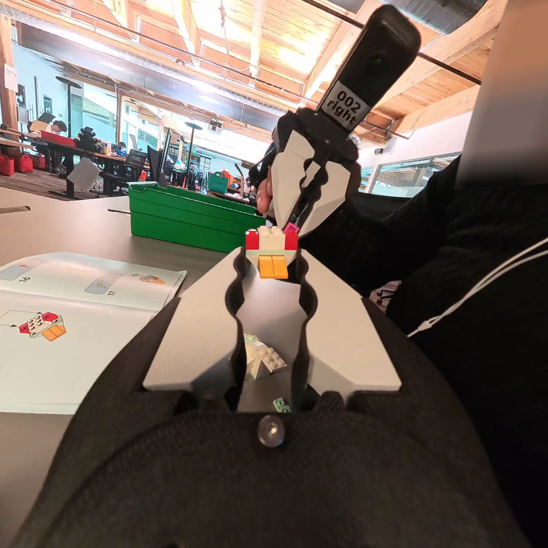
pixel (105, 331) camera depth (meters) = 0.2
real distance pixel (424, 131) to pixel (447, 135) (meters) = 0.7
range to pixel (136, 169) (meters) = 3.9
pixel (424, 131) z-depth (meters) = 4.7
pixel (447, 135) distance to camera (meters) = 4.2
